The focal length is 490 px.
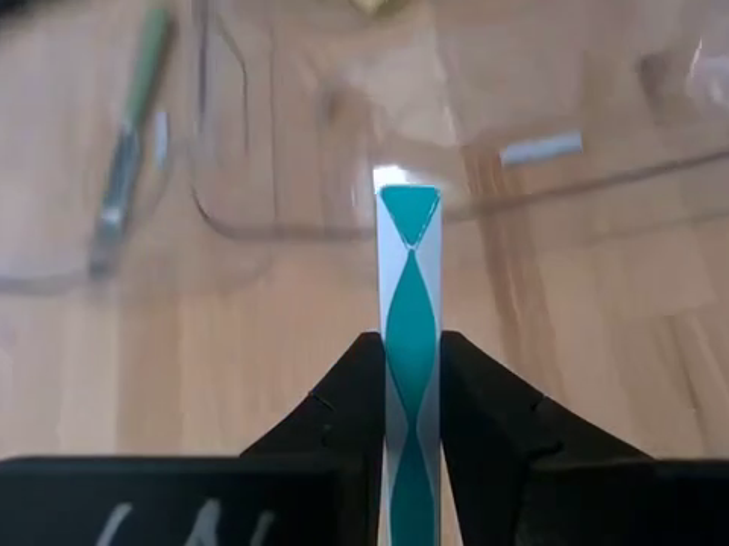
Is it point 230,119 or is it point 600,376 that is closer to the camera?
point 600,376

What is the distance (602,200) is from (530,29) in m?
0.11

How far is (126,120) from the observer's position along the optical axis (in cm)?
37.1

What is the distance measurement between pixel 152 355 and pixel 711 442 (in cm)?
29.2

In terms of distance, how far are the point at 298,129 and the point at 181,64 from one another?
0.416 ft

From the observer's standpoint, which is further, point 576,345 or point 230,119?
point 230,119

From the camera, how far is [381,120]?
0.964ft

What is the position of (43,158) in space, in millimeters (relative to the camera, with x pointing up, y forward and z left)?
(92, 392, 257)

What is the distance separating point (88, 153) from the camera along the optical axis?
14.75 inches

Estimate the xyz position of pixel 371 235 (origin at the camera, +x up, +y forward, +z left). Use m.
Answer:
(0.021, 0.275, -0.004)

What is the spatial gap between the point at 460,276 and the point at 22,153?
0.38m

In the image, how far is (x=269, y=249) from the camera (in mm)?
296

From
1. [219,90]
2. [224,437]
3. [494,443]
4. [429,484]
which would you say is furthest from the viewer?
[219,90]

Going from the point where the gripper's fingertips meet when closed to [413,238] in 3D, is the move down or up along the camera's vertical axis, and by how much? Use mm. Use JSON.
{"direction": "up", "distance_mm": 27}

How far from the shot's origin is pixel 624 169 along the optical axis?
239mm

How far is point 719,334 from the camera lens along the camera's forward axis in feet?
0.68

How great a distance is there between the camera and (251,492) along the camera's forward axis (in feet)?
0.12

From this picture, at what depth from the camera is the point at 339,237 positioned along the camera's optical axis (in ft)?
0.92

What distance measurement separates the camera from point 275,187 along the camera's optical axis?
1.007 feet

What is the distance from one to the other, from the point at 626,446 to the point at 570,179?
0.692ft

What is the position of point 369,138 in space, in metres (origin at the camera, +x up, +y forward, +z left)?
(0.080, 0.293, -0.003)

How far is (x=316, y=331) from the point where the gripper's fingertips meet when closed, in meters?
0.17

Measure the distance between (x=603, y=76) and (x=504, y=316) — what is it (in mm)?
137

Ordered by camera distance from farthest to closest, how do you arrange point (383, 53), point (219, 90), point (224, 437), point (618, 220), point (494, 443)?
point (219, 90) → point (383, 53) → point (224, 437) → point (618, 220) → point (494, 443)

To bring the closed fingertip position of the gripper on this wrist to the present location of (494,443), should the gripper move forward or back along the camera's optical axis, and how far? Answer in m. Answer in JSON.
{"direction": "back", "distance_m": 0.041}

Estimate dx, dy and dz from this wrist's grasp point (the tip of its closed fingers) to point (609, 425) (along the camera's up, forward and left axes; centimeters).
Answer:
(-4.6, 10.0, -9.5)

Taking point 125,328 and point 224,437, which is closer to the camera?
point 224,437
